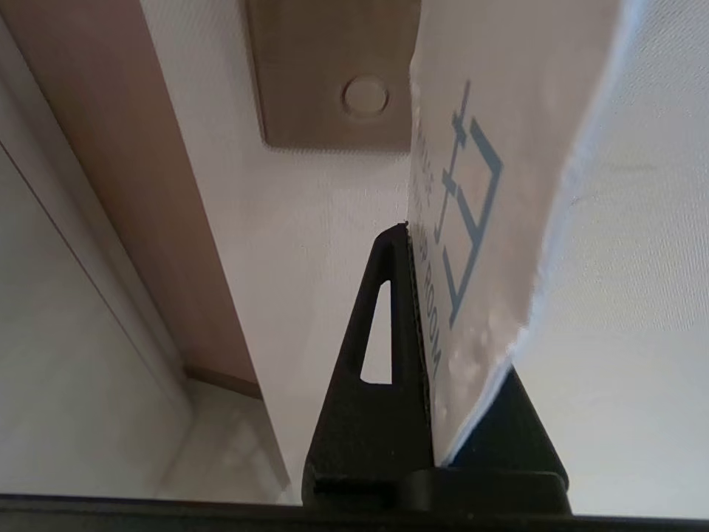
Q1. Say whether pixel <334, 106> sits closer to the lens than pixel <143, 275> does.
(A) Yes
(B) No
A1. A

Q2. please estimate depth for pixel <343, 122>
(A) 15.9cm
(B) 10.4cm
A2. A

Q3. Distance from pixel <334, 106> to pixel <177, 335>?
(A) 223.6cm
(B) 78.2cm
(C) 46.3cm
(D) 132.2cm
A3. B

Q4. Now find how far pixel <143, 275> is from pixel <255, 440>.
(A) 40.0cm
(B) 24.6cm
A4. A

